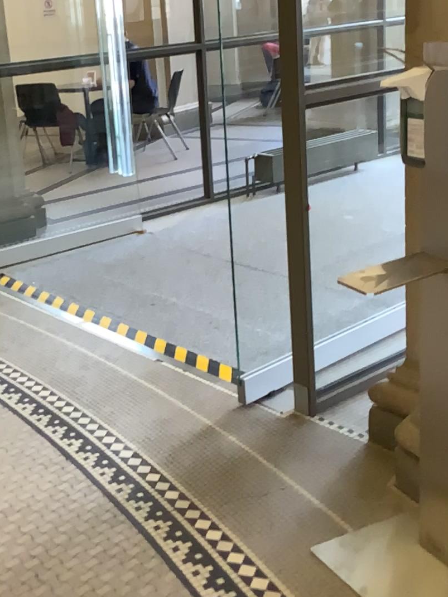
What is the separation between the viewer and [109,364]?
378 centimetres

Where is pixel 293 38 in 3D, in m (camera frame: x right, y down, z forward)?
(0.23, -0.84, 2.82)

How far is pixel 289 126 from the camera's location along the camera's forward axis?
292 cm

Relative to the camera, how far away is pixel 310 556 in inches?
98.0

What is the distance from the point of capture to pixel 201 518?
105 inches

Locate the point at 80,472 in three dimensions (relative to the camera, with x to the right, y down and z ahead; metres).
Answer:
(-0.47, 0.57, 2.95)

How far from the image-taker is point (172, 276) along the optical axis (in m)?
4.83

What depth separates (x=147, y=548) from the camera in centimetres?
255

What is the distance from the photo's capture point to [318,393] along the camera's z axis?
11.1ft

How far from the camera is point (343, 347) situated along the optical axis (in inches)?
148

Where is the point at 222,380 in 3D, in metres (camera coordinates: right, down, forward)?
(-0.01, 0.33, 3.57)

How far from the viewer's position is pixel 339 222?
5020 millimetres
